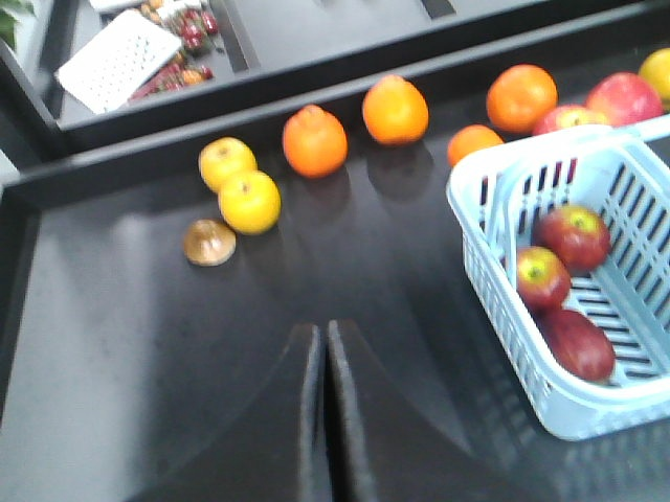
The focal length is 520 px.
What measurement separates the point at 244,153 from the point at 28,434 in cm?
42.4

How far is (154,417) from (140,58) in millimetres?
702

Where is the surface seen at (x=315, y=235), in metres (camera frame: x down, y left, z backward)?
(0.010, 0.009, -0.693)

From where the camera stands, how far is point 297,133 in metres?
0.72

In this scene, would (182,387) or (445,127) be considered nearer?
(182,387)

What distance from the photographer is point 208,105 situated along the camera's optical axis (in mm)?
857

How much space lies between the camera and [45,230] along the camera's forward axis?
775 mm

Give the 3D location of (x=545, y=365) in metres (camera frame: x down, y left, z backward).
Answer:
(0.102, -0.166, -0.387)

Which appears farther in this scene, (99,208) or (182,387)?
(99,208)

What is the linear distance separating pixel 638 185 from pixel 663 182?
0.094 ft

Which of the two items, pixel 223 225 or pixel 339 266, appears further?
pixel 223 225

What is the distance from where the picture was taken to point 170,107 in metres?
0.84

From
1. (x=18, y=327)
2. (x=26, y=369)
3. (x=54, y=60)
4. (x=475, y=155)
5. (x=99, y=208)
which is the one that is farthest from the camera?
(x=54, y=60)

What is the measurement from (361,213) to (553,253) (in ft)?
0.84

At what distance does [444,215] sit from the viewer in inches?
26.84

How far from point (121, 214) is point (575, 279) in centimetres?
61.7

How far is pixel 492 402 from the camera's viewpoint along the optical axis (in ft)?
1.70

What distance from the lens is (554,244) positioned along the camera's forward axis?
546 millimetres

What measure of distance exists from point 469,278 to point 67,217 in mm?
590

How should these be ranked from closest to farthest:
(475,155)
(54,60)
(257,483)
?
(257,483), (475,155), (54,60)

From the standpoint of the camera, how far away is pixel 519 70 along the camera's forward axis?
0.72m

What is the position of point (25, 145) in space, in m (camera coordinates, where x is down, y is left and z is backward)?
(-0.120, 0.427, -0.753)

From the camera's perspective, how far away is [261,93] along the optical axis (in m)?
0.86
